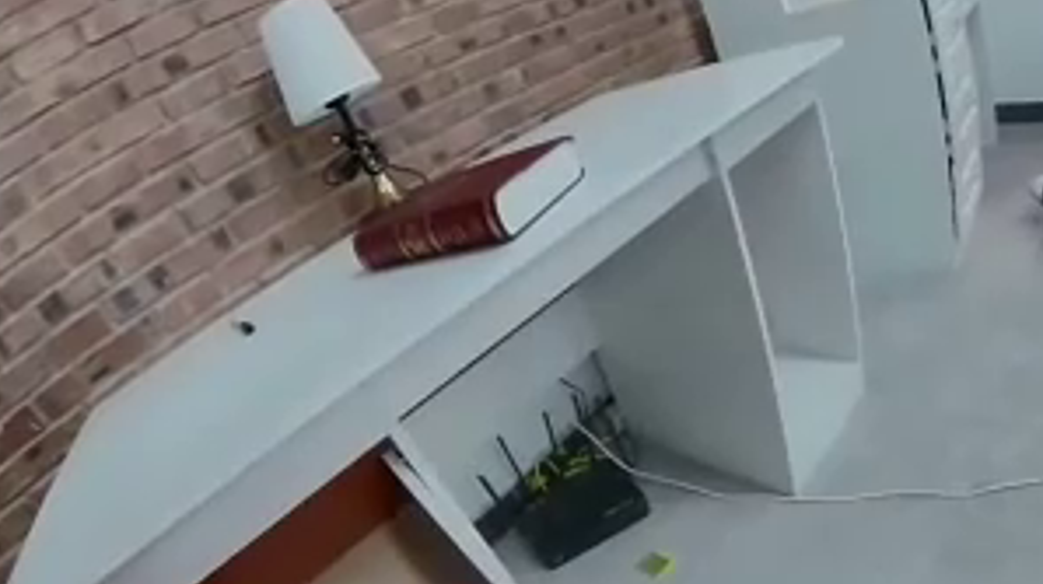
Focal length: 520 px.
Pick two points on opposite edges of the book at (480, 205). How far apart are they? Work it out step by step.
Real size ≈ 25.6 cm
Edge pixels: (358, 260), (579, 162)
Apparent size = √((579 - 358)² + (260 - 162)²) = 242 px
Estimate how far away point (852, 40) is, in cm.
106.6
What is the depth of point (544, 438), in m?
1.154
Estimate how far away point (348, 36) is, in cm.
73.3
